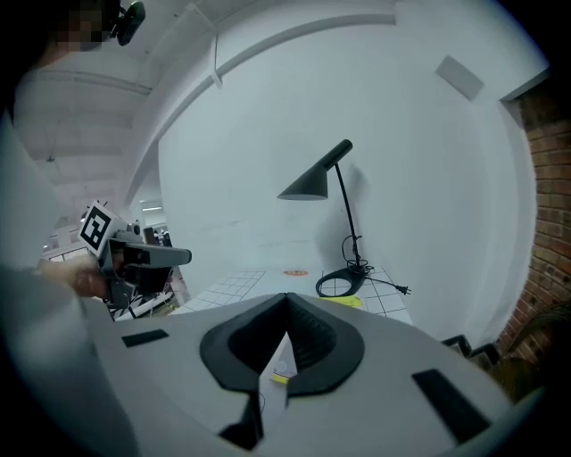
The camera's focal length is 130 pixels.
Q: I'd like to know which is nearer the camera: the point at [309, 227] or the point at [202, 176]. Reply in plain English.
A: Of the point at [309, 227] and the point at [202, 176], the shallower in depth is the point at [309, 227].
Q: From the camera's point of view, is the point at [313, 195] or the point at [361, 227] farther away? Reply in plain English.
A: Of the point at [361, 227] and the point at [313, 195], the more distant from the viewpoint is the point at [361, 227].
Q: Camera-to-point at [401, 191] range? Reply in plain English.
A: In this image, the depth of the point at [401, 191] is roughly 43.1cm.
